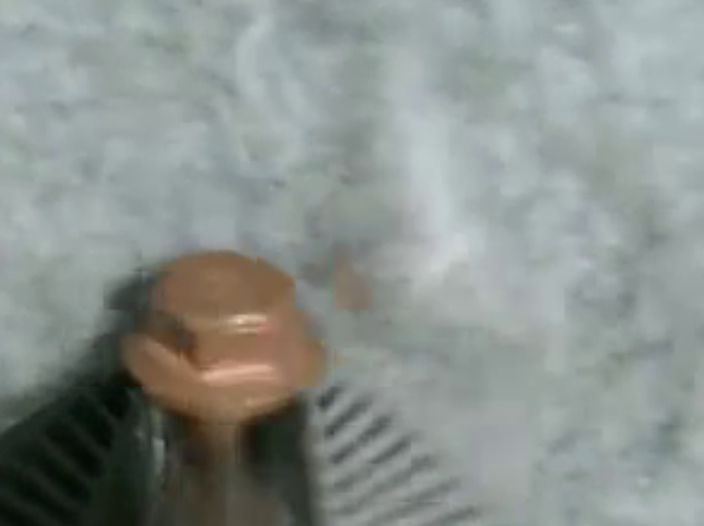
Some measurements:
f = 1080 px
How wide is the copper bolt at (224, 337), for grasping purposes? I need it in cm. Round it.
Close to 2 cm.

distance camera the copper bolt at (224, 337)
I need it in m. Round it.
Somewhere near 0.11 m.

